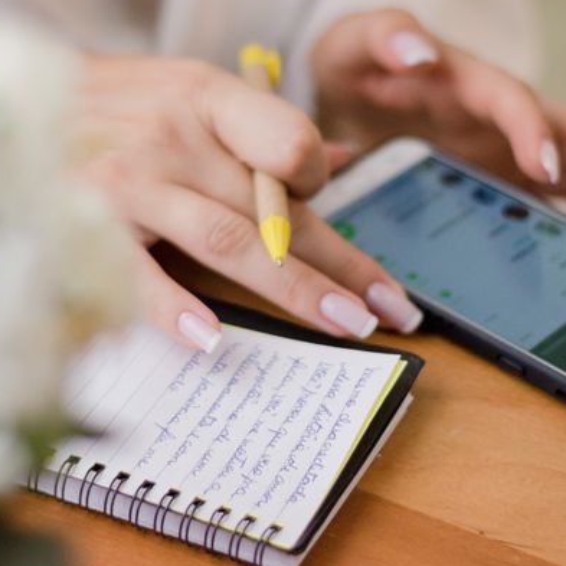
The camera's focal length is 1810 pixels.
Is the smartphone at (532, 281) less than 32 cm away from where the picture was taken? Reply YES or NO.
NO
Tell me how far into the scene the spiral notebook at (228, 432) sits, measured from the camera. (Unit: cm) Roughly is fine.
It's 53 cm away.
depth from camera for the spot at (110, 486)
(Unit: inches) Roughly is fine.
20 in, roughly.
